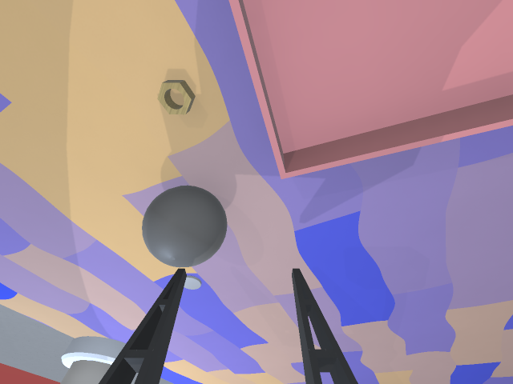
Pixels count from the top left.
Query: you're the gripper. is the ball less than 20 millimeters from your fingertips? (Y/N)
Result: N.
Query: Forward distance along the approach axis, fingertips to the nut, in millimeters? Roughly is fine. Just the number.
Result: 26
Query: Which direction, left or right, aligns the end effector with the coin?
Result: left
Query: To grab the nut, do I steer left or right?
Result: left
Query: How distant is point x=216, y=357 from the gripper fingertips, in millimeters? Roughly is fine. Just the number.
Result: 244
